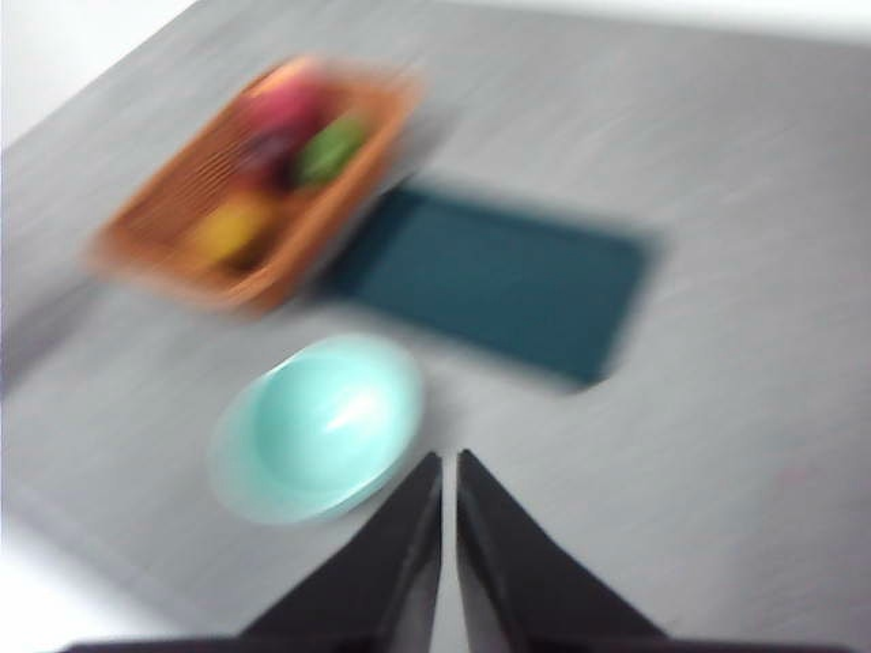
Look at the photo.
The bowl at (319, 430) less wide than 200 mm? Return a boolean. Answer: true
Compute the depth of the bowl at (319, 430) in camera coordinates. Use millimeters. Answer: approx. 460 mm
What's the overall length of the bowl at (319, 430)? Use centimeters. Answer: approx. 17.2 cm
